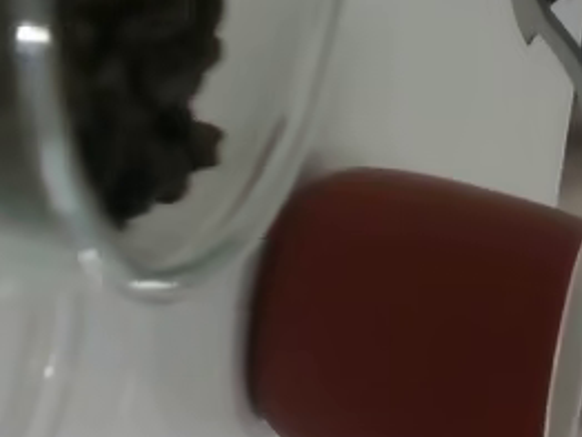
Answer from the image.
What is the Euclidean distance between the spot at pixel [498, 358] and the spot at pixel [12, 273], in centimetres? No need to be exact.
16 centimetres
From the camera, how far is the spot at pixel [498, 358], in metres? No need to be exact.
0.38 metres
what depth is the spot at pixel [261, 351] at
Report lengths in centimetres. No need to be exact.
40 centimetres
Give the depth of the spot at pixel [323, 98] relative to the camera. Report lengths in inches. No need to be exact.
17 inches
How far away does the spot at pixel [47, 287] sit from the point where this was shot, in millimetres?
286 millimetres
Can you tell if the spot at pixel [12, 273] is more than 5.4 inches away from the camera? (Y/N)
Y
